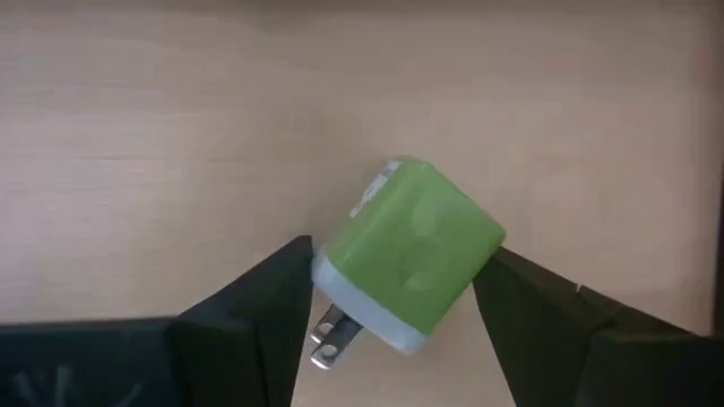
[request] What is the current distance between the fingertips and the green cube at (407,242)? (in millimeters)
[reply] 24 millimeters
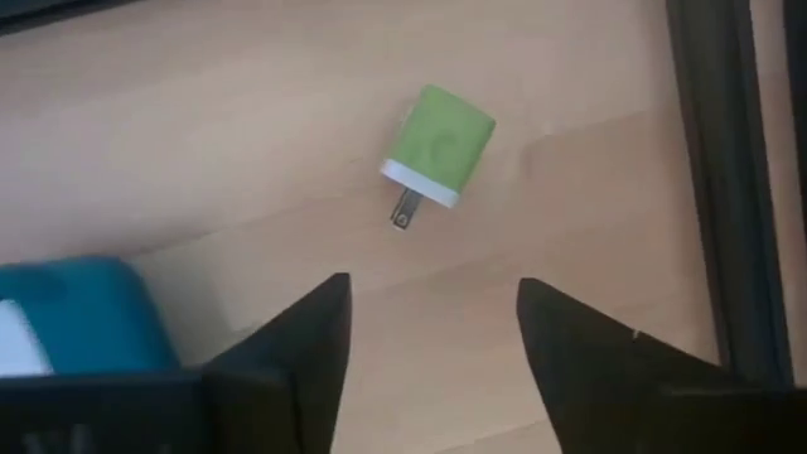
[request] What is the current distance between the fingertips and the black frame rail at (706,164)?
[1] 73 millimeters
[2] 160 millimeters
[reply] [2] 160 millimeters
